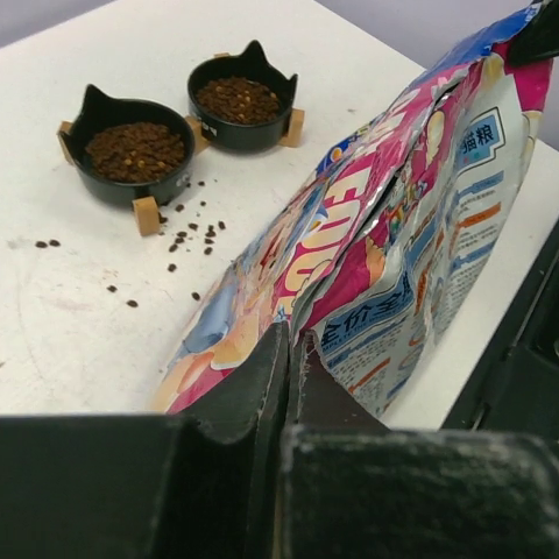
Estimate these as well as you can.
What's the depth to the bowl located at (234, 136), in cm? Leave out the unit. 53.0
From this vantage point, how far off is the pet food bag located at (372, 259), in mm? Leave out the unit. 168
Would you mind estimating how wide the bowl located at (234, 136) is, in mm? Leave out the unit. 129
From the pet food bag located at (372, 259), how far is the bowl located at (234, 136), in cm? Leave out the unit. 41.1
